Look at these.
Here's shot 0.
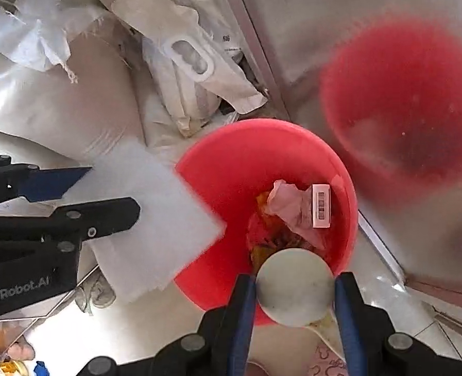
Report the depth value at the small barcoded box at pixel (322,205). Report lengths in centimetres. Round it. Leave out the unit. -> 39
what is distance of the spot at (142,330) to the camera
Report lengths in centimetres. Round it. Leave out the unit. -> 61
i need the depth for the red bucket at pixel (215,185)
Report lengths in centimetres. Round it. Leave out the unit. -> 43
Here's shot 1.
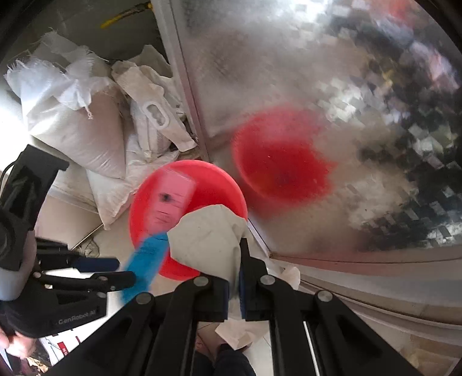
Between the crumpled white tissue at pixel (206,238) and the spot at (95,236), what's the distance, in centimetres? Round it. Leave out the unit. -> 66
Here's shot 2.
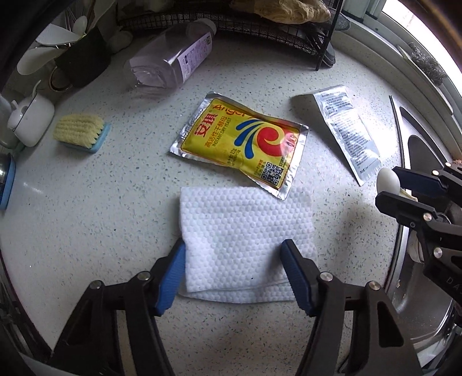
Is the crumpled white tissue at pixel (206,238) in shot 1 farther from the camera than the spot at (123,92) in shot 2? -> No.
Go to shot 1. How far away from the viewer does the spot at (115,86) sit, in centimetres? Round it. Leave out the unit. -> 28
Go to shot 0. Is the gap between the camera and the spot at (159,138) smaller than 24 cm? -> No.
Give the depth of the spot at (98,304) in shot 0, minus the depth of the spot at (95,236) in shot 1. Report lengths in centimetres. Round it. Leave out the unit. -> 12
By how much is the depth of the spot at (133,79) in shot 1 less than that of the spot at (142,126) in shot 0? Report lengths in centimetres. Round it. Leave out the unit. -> 21
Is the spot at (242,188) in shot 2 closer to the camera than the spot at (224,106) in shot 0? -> Yes.
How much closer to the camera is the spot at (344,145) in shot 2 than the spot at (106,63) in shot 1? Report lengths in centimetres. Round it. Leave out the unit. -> 10
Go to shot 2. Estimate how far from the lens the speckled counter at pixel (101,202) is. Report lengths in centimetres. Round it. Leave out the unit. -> 12
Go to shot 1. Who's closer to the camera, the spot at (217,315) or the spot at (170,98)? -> spot at (217,315)
